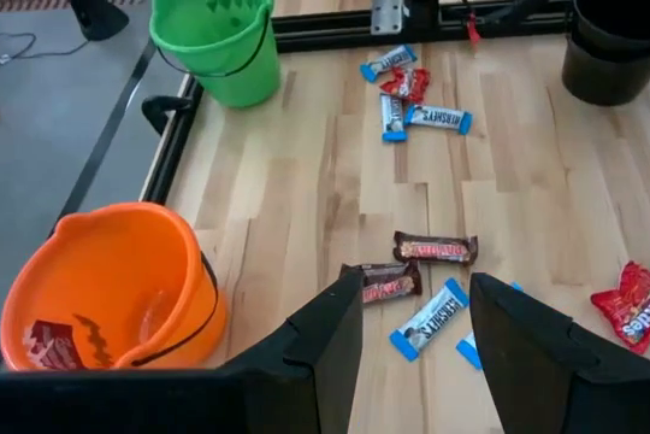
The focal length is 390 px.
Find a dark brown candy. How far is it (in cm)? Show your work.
Pixel: (439, 248)
Edges: (396, 246), (477, 250)
Span in pixels = √((477 − 396)² + (250 − 246)²) = 81 px
Actual span ≈ 9.2 cm
Depth = focal length × actual span ÷ span in pixels = 390 × 9.2 ÷ 81 = 44.3 cm
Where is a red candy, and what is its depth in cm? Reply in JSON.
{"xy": [639, 306], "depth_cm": 38.6}
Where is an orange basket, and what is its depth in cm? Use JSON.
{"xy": [116, 305], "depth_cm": 41.8}
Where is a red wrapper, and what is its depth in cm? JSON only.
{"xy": [407, 86], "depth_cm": 57.3}
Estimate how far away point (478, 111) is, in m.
0.560
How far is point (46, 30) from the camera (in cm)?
228.0
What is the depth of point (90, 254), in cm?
38.3
